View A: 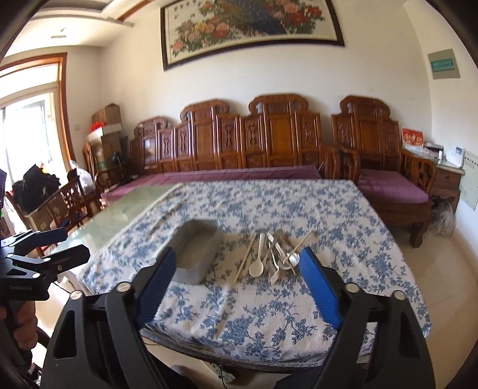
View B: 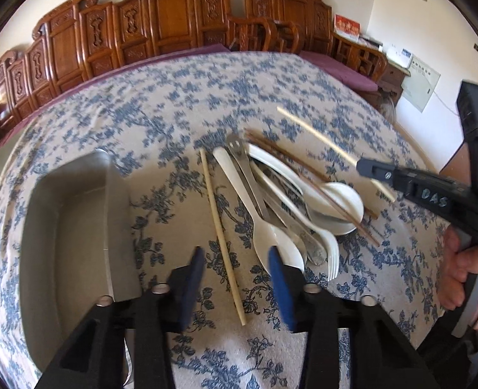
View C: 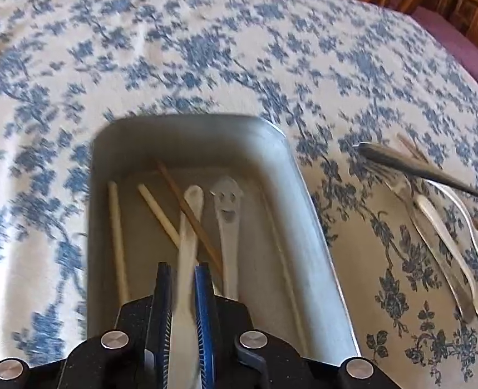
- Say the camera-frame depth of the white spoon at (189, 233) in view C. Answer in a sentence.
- The picture puts the white spoon at (189, 233) in view C at a depth of 0.22 metres.
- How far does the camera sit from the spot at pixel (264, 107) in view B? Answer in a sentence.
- The distance between the lens and the spot at pixel (264, 107) in view B is 0.31 metres.
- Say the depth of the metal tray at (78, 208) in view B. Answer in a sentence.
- Along the camera's viewing axis, the metal tray at (78, 208) in view B is 0.17 metres out.
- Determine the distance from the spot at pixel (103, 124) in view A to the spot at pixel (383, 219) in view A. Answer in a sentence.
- Taking depth into account, the spot at pixel (103, 124) in view A and the spot at pixel (383, 219) in view A are 2.88 metres apart.
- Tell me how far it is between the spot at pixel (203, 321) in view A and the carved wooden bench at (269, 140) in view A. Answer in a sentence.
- Taking depth into account, the spot at pixel (203, 321) in view A and the carved wooden bench at (269, 140) in view A are 1.46 metres apart.
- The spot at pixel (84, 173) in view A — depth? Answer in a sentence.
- The camera depth at the spot at pixel (84, 173) in view A is 1.53 metres.
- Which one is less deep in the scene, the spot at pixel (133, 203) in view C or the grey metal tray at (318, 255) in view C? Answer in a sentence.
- Of the spot at pixel (133, 203) in view C and the grey metal tray at (318, 255) in view C, nearest the camera position is the grey metal tray at (318, 255) in view C.
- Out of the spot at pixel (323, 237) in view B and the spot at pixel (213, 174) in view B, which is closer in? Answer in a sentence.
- Between the spot at pixel (213, 174) in view B and the spot at pixel (323, 237) in view B, the nearer to the camera turns out to be the spot at pixel (323, 237) in view B.
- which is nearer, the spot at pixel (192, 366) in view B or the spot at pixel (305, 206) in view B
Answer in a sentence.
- Between the spot at pixel (192, 366) in view B and the spot at pixel (305, 206) in view B, the one closer to the camera is the spot at pixel (192, 366) in view B.
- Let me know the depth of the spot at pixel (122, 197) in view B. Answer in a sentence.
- The spot at pixel (122, 197) in view B appears at a camera distance of 0.17 metres.
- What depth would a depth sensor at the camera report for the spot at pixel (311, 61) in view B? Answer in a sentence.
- The depth of the spot at pixel (311, 61) in view B is 0.83 metres.
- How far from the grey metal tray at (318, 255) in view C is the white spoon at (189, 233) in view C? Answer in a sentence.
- The distance separating the white spoon at (189, 233) in view C and the grey metal tray at (318, 255) in view C is roughly 0.08 metres.
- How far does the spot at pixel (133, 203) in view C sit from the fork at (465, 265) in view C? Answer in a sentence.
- The actual distance between the fork at (465, 265) in view C and the spot at pixel (133, 203) in view C is close to 0.28 metres.
